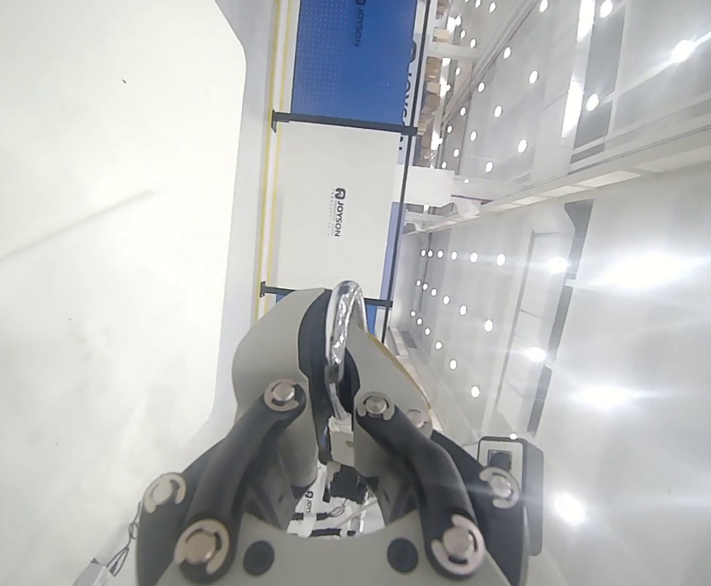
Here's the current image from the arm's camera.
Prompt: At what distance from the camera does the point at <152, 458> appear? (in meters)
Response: approximately 0.399m

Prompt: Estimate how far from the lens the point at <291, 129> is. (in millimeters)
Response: approximately 2924mm

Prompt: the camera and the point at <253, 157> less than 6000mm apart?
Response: yes

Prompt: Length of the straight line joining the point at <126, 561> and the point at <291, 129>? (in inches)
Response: approximately 119.6in

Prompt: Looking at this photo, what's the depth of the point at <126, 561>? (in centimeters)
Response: approximately 132.3cm

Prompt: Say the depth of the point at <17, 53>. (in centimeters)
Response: approximately 18.3cm

